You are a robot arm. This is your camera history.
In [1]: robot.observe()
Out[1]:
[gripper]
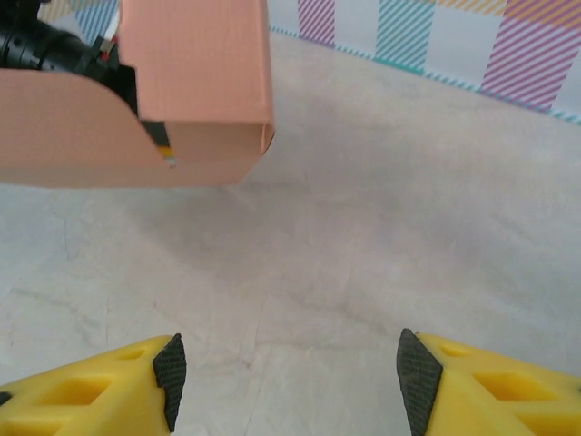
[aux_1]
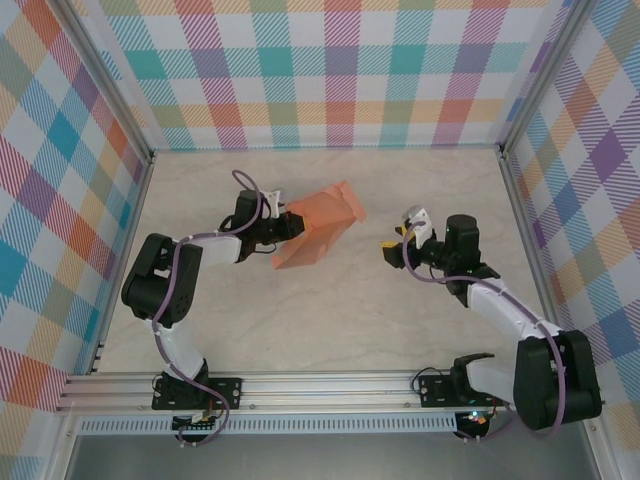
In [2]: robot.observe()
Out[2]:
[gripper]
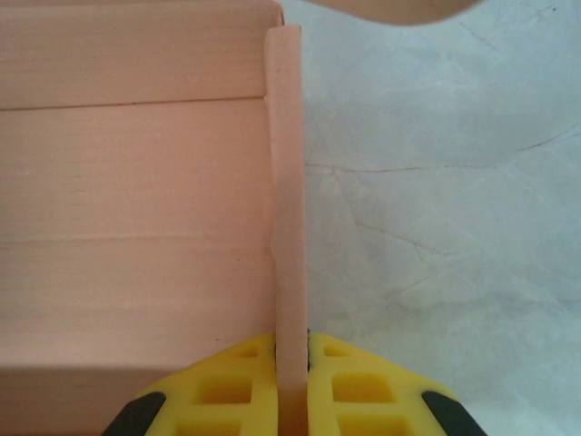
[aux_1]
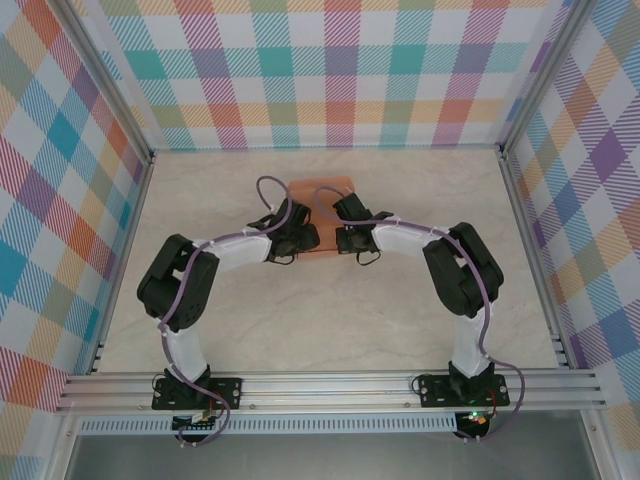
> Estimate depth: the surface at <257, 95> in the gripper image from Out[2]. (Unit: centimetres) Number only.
10.2
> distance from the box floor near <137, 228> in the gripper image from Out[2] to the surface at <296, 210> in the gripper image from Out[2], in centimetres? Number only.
6.6
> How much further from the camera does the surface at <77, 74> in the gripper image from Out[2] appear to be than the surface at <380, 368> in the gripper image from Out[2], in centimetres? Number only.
2.8
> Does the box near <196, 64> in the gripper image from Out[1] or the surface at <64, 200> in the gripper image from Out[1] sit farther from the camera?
surface at <64, 200> in the gripper image from Out[1]
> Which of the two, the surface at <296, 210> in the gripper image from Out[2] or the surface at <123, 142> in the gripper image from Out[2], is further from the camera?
surface at <123, 142> in the gripper image from Out[2]
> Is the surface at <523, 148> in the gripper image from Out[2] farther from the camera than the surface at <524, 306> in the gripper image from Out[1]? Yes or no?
no
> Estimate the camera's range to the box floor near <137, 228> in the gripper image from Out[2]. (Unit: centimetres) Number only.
10.8
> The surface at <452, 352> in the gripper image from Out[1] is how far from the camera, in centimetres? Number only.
7.8
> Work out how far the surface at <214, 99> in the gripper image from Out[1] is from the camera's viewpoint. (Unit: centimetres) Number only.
10.8
